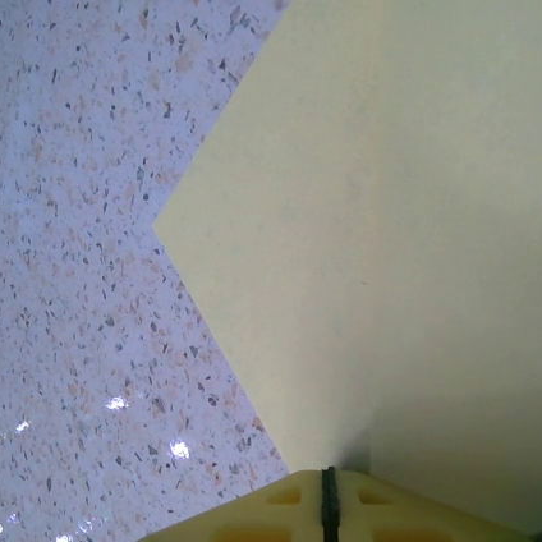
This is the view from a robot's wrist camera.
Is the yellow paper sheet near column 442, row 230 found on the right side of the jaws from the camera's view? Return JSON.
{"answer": true}
